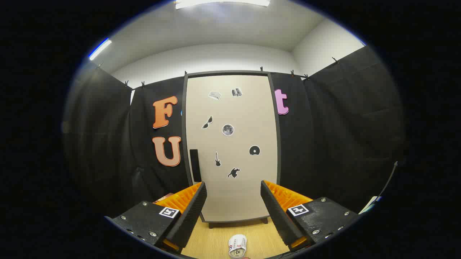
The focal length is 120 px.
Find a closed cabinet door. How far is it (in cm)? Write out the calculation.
Pixel: (232, 144)
Edge pixels: (187, 149), (278, 146)
Size in the image = sqrt((278 - 187)^2 + (149 - 146)^2) = 91 px
Physical size ≈ 34.1 cm
Depth = focal length * physical size / size in the image = 120 * 34.1 / 91 = 45.0 cm
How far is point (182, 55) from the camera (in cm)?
107.3
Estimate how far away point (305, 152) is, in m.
0.938
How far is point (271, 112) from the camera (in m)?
0.440
